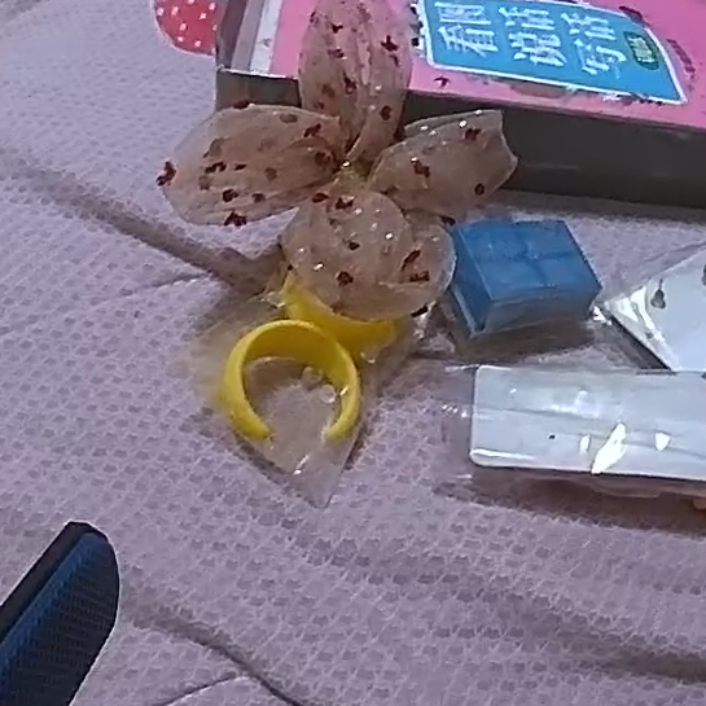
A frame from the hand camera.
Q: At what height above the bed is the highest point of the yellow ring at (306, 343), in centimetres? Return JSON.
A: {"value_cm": 1.7}
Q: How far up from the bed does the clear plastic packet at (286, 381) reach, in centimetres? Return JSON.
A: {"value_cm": 1.7}
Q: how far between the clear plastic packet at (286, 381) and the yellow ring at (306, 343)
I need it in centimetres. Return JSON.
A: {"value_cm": 1.3}
